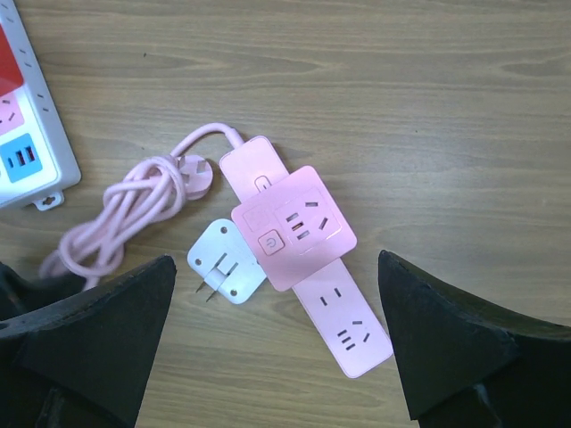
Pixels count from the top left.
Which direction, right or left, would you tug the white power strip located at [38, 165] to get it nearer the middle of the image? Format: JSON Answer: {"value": "right"}
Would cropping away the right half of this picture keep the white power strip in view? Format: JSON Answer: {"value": "yes"}
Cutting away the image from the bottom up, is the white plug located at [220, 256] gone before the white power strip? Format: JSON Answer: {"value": "yes"}
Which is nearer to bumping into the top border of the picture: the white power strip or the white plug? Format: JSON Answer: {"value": "the white power strip"}
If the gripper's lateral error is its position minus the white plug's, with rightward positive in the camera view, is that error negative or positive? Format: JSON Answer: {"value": "positive"}
